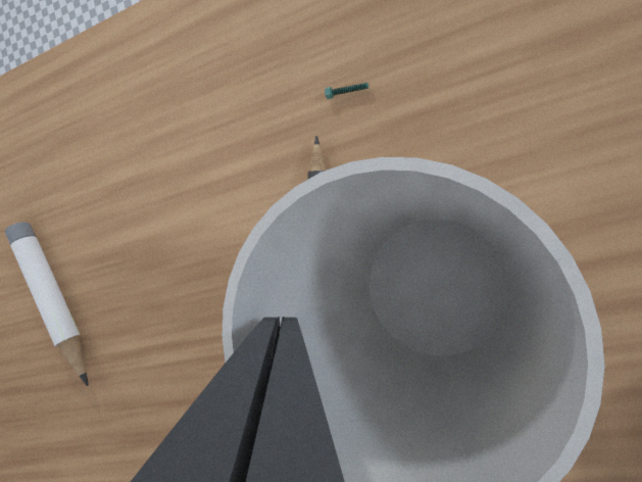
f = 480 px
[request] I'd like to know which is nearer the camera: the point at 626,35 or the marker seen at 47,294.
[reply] The point at 626,35
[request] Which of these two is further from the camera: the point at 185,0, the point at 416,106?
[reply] The point at 185,0
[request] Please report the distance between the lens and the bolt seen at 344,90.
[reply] 21.1 centimeters
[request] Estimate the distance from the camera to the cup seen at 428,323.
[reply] 20.4 centimeters
